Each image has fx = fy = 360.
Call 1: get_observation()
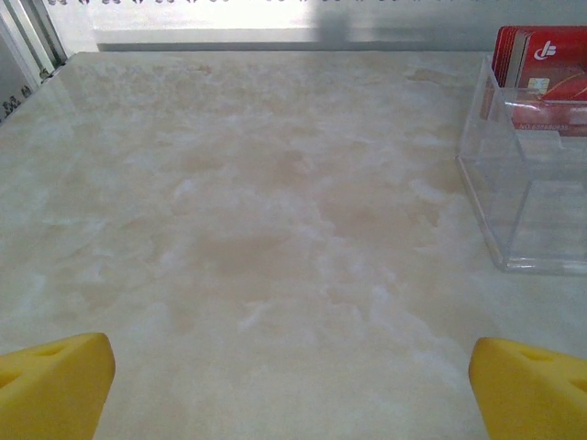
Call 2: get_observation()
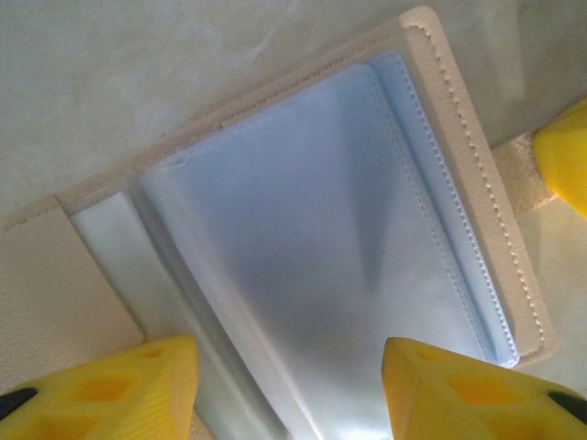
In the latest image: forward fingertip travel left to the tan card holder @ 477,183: 2.8 centimeters
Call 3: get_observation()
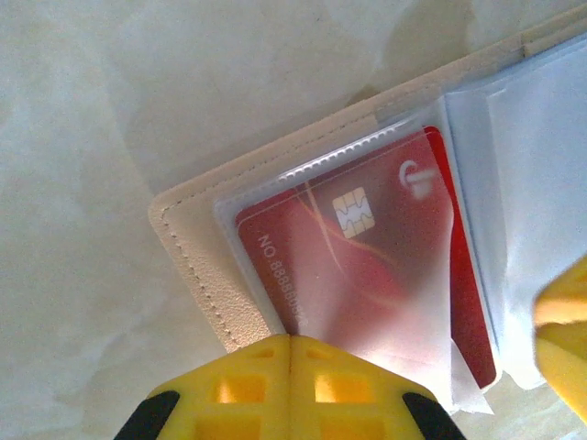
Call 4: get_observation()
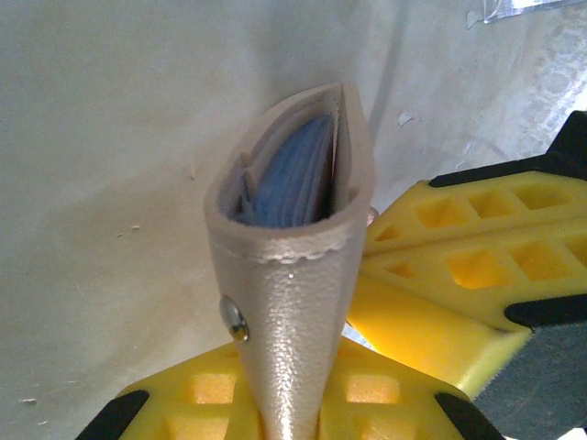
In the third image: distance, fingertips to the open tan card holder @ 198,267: 3.3 centimeters
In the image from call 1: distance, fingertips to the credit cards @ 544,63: 21.3 centimeters
